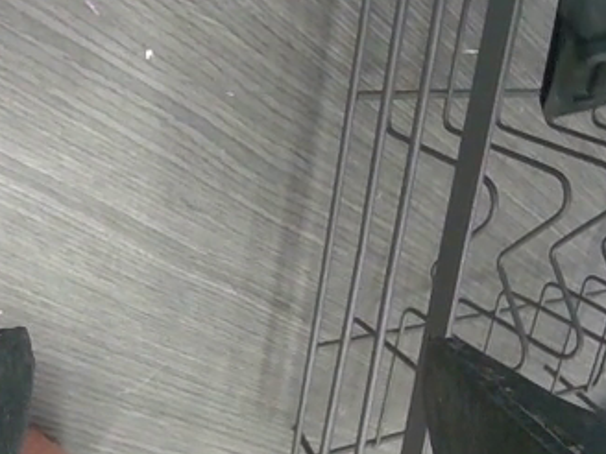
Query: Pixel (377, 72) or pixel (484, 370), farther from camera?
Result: pixel (377, 72)
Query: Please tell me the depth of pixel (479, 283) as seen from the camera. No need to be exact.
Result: roughly 16 in
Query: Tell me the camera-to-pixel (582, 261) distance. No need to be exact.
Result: roughly 18 in
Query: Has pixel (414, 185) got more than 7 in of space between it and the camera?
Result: yes
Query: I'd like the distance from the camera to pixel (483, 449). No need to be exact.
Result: roughly 5 in
